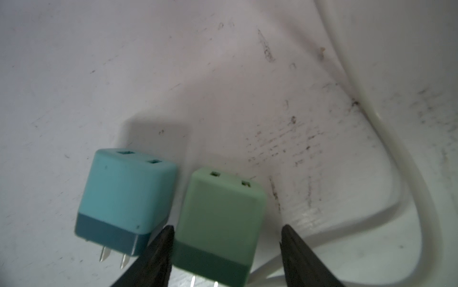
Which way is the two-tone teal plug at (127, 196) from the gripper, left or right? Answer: Left, as far as I can tell.
